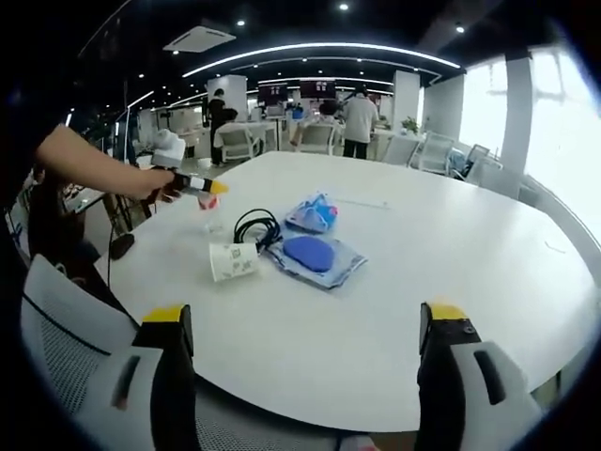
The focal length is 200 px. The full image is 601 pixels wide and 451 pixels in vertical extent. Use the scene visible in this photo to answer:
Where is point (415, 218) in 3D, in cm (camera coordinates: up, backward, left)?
(0.9, -52.8, -33.2)

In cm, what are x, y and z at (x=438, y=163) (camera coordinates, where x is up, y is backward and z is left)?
(72.9, -203.1, -169.9)

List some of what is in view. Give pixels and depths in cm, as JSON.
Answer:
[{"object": "paper cup", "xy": [232, 261], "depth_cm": 31.3}, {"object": "counter", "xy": [451, 255], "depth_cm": 38.3}]

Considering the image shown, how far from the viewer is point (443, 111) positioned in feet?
11.675

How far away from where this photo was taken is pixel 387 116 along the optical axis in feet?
16.079

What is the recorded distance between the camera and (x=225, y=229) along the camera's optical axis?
0.473m

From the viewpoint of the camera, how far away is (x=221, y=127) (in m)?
2.617

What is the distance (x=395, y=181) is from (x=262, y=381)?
84.6cm

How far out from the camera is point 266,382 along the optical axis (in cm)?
18.4

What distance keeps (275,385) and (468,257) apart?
49.8 centimetres

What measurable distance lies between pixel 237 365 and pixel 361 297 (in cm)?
22.2

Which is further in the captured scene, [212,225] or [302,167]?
[302,167]

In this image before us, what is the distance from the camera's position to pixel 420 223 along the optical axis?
50.7 centimetres

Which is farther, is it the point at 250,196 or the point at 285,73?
the point at 285,73

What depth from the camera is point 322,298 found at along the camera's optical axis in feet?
1.010

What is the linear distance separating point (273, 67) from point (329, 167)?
5.759 m

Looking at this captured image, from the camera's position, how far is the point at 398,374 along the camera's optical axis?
0.182 meters

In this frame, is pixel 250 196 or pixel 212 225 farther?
pixel 250 196
